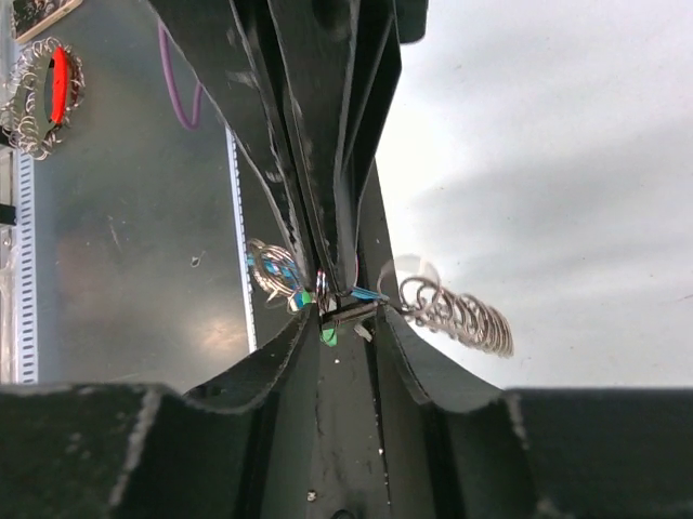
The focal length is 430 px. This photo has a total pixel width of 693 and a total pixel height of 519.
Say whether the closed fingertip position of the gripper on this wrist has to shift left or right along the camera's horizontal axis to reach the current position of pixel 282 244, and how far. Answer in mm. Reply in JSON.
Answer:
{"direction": "left", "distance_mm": 70}

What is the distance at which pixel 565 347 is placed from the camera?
0.34 metres

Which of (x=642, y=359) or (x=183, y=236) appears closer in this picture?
(x=642, y=359)

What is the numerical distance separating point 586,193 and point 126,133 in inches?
21.17

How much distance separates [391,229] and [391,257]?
0.03 metres

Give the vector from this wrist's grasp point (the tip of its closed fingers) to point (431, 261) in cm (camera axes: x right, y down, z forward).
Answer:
(7.4, -1.8, 23.9)

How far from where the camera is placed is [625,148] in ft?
1.12

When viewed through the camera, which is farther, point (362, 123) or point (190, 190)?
point (190, 190)

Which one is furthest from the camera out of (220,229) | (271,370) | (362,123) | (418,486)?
(220,229)

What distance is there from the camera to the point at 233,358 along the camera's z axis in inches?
17.71

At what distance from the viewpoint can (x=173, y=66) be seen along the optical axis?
1.740 ft

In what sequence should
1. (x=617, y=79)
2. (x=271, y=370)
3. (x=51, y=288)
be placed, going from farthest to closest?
(x=51, y=288) → (x=617, y=79) → (x=271, y=370)

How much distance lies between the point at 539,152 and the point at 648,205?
0.09 metres

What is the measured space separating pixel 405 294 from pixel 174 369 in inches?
10.97

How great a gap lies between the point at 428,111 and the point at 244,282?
25.6 cm

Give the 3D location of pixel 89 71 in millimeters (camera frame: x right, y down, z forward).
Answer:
(-367, -267, 587)

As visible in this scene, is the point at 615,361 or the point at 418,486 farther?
the point at 615,361

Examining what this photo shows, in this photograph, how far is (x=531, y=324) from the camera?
352mm

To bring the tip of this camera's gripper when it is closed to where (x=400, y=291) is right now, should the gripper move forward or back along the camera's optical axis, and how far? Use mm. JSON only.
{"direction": "forward", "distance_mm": 247}

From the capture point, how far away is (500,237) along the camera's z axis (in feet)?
1.21

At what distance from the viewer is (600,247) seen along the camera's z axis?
339 mm

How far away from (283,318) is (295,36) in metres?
0.36

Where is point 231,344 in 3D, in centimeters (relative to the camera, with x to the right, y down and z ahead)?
(-12.8, 8.8, 45.2)

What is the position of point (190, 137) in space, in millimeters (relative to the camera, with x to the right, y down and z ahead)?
(-193, -149, 505)

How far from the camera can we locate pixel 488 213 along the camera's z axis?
0.37m

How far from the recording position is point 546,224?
35.6 centimetres

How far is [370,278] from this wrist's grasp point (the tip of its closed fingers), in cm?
25.9
